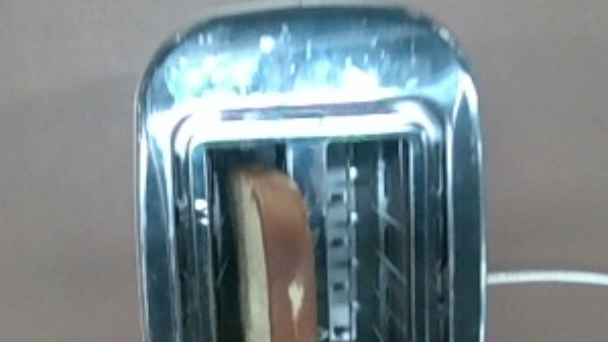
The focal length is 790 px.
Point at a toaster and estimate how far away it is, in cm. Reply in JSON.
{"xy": [308, 78], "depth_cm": 33.3}
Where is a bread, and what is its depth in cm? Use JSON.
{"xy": [271, 298], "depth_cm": 30.1}
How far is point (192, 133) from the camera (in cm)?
34.0
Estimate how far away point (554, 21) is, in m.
0.51
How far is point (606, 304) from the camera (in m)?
0.53
